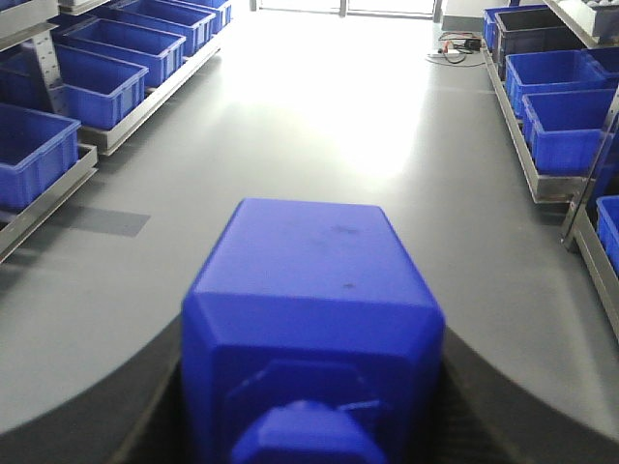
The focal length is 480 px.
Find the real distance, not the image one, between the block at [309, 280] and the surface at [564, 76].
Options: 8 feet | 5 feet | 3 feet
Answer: 8 feet
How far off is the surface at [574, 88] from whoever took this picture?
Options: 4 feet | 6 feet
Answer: 6 feet
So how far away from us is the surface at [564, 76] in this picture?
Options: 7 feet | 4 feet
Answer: 7 feet
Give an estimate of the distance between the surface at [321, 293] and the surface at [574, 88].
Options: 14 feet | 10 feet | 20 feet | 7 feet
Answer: 7 feet
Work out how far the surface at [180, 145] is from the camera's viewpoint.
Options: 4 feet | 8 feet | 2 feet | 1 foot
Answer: 8 feet
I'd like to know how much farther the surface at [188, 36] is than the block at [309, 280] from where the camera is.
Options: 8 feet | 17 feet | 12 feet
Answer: 8 feet
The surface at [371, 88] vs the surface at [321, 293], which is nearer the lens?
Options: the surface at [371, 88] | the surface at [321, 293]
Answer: the surface at [321, 293]
